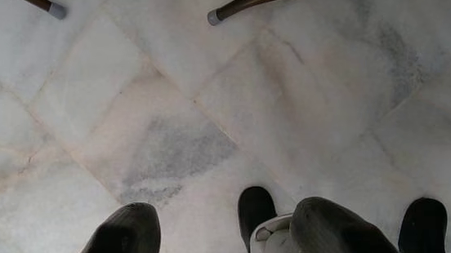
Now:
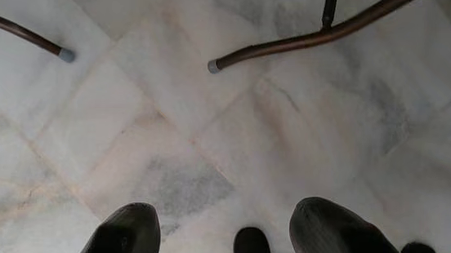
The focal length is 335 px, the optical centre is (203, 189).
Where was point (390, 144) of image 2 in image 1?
[400, 96]
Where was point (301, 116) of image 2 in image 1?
[306, 69]
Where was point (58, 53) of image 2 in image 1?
[48, 9]
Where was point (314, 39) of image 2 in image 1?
out of view
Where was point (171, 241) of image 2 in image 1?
[174, 203]
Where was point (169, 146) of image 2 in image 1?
[169, 105]
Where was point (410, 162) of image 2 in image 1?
[421, 114]
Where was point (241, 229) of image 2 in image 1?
[245, 189]
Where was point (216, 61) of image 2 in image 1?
[217, 11]
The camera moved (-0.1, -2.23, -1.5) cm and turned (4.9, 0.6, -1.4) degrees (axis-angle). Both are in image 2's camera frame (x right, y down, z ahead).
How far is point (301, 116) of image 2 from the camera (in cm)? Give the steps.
In image 1: (306, 69)
Lens distortion: small
Without the rotation = (306, 69) rotated by (-4.9, -0.6, 1.4) degrees = (302, 103)
Disparity in y = 103 - 116 = -13 px
Pixels from centre = 103 - 189 = -86 px
Depth = (focal length × move down - pixels from centre × move ahead) / disparity = (335 × (-2.23) - (-86) × (-1.5)) / (-13) = (-747.05 - 129) / (-13) = -876.05 / (-13) = 67.4 cm
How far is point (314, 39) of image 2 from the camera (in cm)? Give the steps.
In image 1: out of view, so can't triangulate
Depth ≈ 54.4 cm
